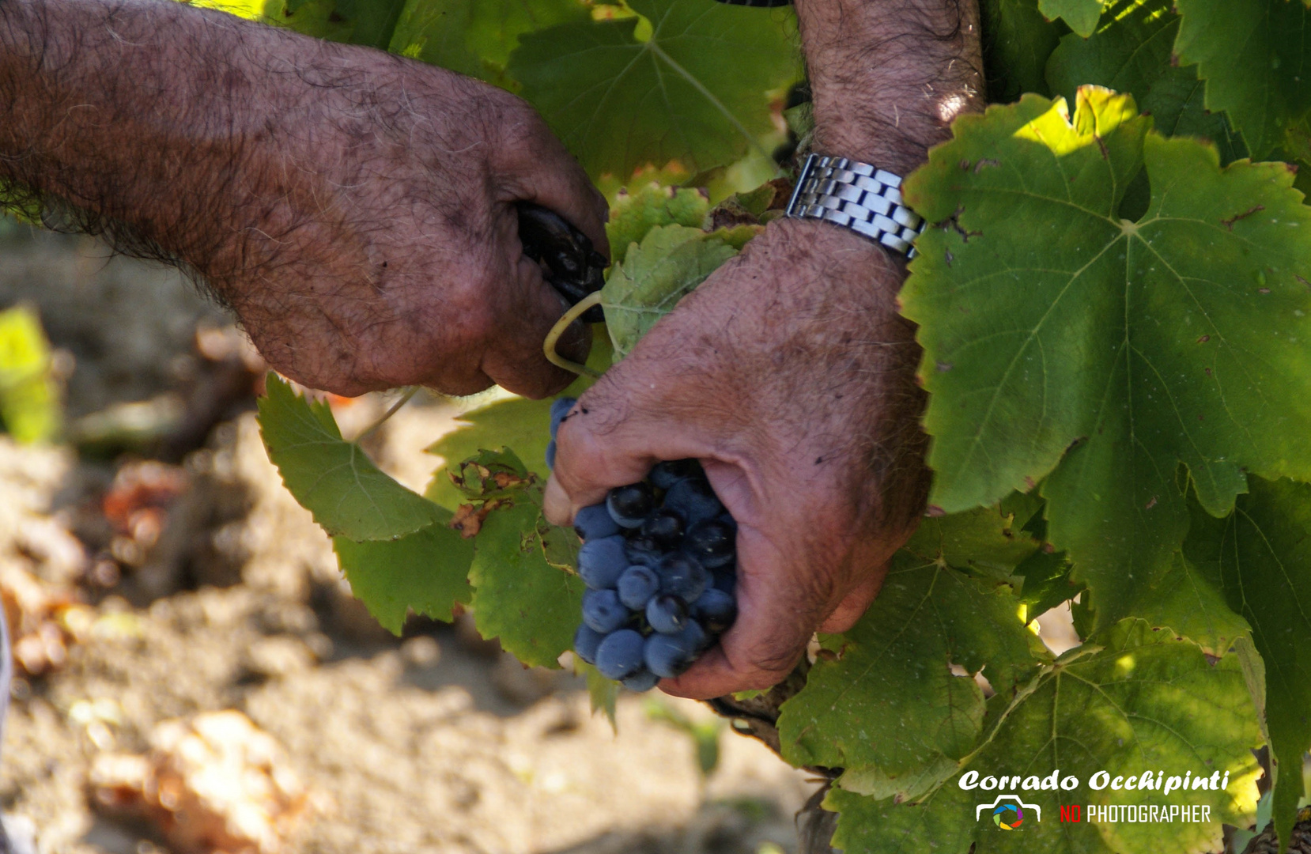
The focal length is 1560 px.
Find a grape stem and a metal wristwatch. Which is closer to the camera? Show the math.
Grape stem: at (561, 330), depth ~ 56.4 cm
Metal wristwatch: at (856, 201), depth ~ 50.2 cm
Depths: 50.2 < 56.4
Answer: metal wristwatch
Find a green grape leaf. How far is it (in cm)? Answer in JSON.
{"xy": [910, 676], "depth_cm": 56.8}
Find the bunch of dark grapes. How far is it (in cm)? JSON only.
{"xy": [651, 571], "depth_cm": 48.6}
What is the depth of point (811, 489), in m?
0.488
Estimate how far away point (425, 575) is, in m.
0.664
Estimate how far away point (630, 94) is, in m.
0.663
